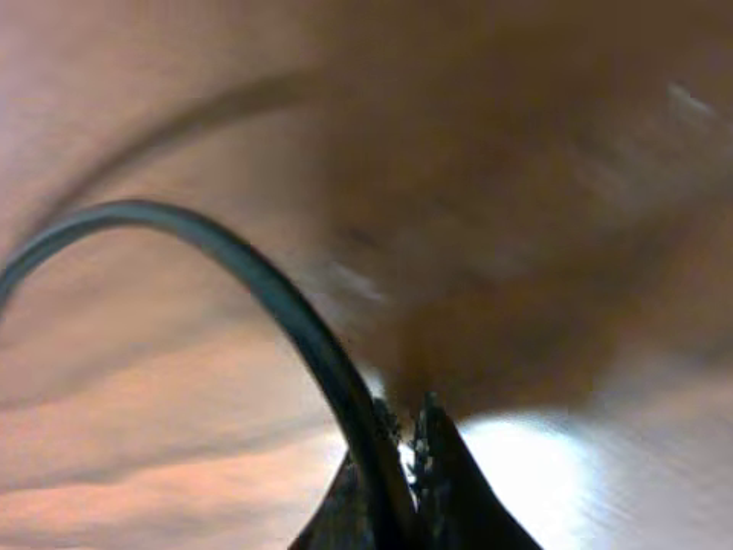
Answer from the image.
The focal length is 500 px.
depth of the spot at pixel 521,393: 98 mm.
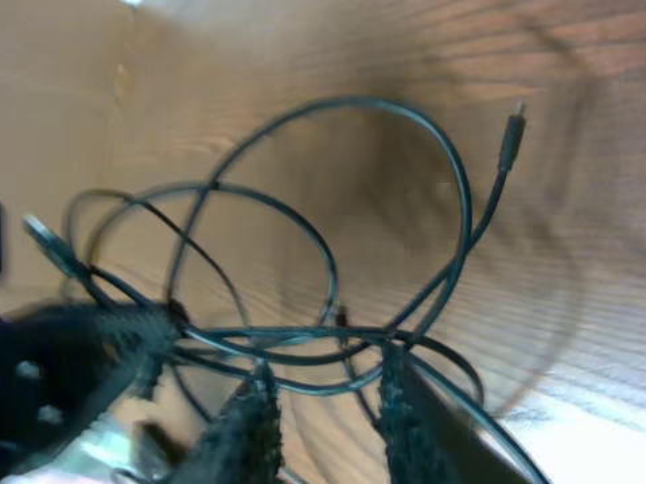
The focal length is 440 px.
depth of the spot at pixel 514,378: 246 mm.
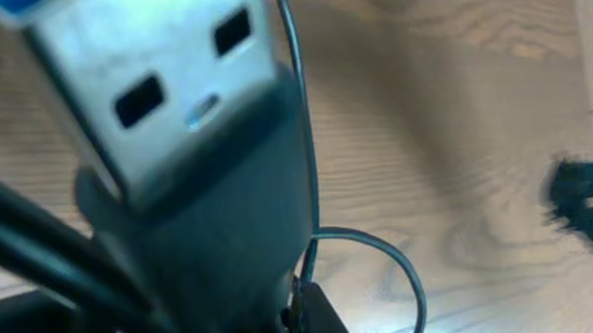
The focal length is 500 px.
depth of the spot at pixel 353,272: 365 mm.
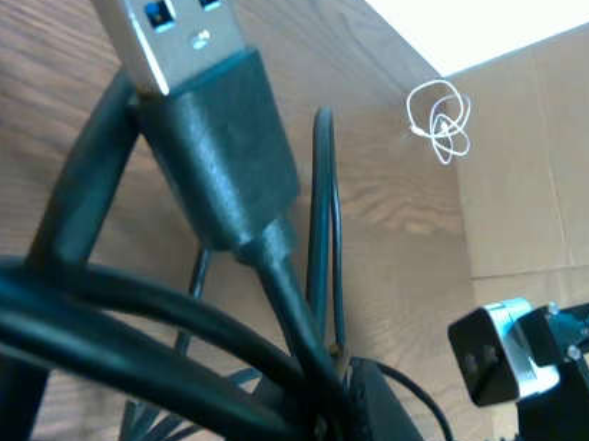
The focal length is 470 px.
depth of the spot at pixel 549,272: 791 mm.
